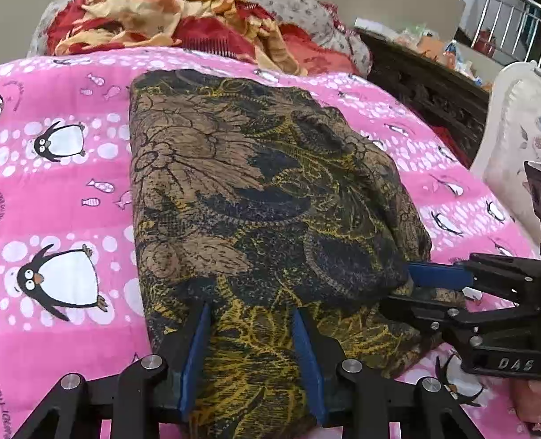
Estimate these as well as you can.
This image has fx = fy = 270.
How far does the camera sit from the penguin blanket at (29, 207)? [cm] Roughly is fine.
I'd estimate 14 cm.
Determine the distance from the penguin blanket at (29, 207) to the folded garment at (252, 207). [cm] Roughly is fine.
Straight line: 16 cm.
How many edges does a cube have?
A cube has 12 edges.
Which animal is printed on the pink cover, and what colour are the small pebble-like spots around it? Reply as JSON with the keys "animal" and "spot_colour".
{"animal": "penguin", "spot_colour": "white"}
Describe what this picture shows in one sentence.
A gripper with dark blue fingers is at a dark, patterned piece of folded fabric lying on a pink penguin-print cover, with more cloth and some clutter in the background.
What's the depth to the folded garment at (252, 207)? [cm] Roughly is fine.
It's about 14 cm away.
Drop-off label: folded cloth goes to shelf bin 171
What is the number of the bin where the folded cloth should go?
The folded cloth should go to bin 171.
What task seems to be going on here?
The gripper seems to be folding or handling a piece of cloth.
